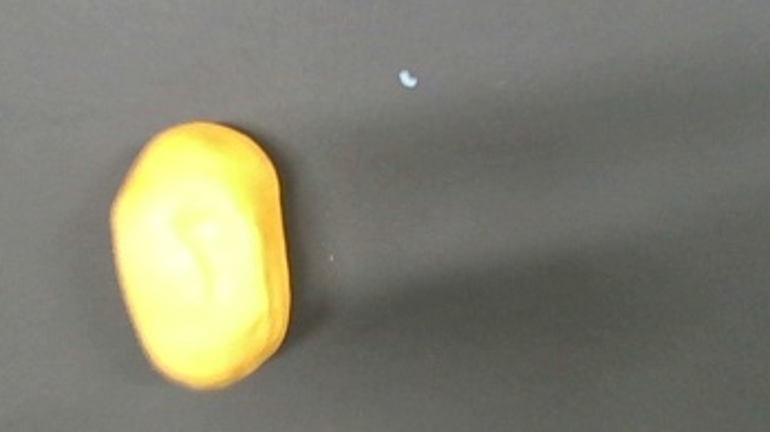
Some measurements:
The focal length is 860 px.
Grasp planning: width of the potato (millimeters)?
57 millimeters.

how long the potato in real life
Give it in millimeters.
90 millimeters.

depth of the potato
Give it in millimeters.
275 millimeters.

